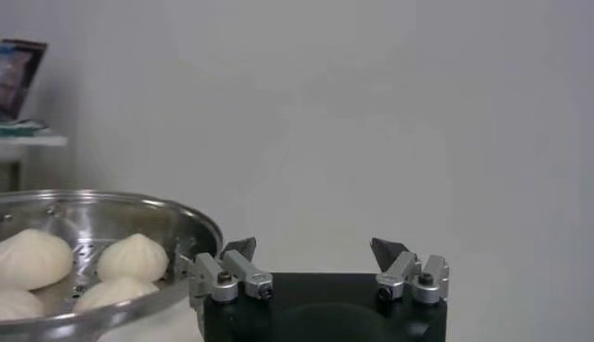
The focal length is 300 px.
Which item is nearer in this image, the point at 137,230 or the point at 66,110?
the point at 137,230

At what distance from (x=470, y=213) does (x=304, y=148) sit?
268 millimetres

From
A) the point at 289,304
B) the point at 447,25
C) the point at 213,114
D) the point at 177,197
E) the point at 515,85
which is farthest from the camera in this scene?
the point at 177,197

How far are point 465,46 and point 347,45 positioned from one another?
17.1 centimetres

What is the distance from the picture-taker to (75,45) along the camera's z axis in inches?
41.66

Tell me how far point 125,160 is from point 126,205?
0.50 m

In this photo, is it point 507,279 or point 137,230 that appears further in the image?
point 137,230

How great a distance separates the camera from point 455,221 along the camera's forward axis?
38.8 centimetres

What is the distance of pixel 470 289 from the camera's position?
0.38 m

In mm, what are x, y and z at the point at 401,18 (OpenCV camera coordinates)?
(144, -220, 432)

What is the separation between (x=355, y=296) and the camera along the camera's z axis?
14.6 cm

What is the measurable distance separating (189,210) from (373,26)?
38.3 cm

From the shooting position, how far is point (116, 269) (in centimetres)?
34.6

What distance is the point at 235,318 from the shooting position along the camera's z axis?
5.13 inches

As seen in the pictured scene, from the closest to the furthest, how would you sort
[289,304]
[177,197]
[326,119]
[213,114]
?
[289,304] → [326,119] → [213,114] → [177,197]

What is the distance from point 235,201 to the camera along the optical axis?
62.2 cm

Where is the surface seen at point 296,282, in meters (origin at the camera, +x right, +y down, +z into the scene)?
(-0.002, 0.057, 0.157)

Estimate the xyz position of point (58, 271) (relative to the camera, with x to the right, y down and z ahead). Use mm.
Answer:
(-267, 110, 332)

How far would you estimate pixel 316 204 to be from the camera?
20.10 inches

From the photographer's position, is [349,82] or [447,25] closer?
[447,25]

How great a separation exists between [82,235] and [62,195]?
6.1 centimetres

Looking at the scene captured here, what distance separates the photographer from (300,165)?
1.742 feet

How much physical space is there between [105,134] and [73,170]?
0.860 feet
